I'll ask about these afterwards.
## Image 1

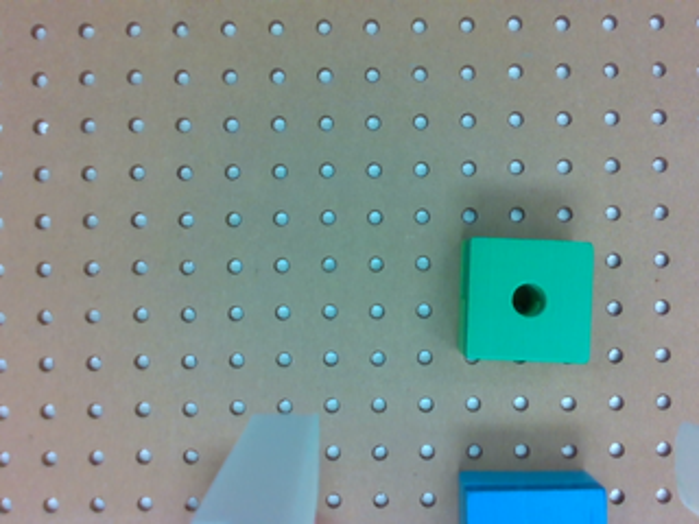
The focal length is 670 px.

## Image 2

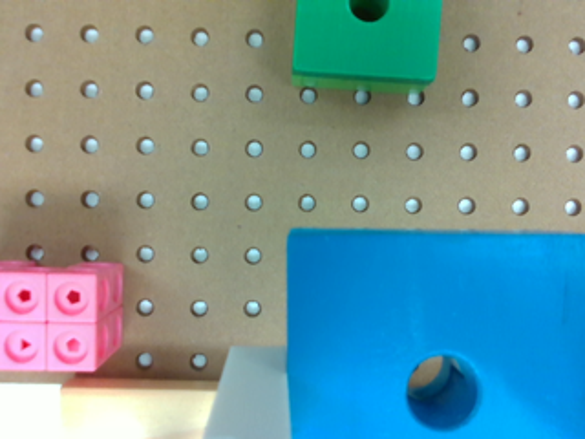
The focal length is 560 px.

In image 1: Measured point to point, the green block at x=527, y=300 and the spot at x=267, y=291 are 13.8 cm apart.
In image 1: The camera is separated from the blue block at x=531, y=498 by 33.0 cm.
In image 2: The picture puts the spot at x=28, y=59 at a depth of 26.0 cm.
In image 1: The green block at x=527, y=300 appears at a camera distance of 35.2 cm.
